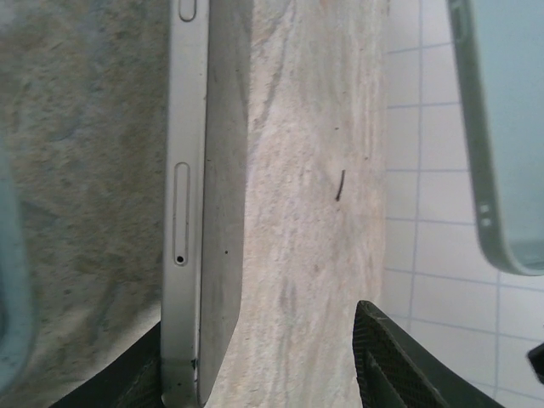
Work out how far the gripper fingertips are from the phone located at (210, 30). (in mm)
roughly 75 millimeters
